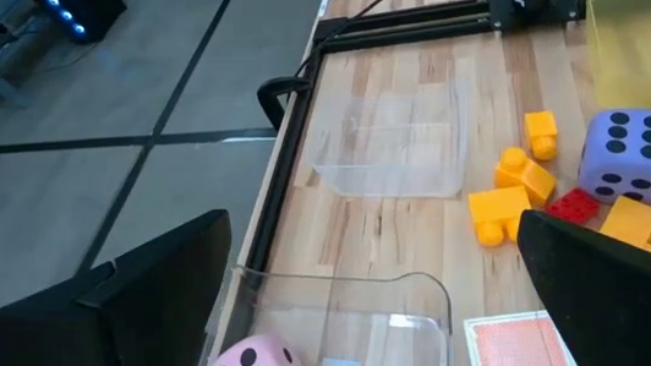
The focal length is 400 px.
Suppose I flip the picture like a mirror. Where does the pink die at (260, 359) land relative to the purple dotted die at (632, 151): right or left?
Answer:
right
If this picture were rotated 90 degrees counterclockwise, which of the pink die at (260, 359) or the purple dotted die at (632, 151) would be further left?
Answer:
the purple dotted die
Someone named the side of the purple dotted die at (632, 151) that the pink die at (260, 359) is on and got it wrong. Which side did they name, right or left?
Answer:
right
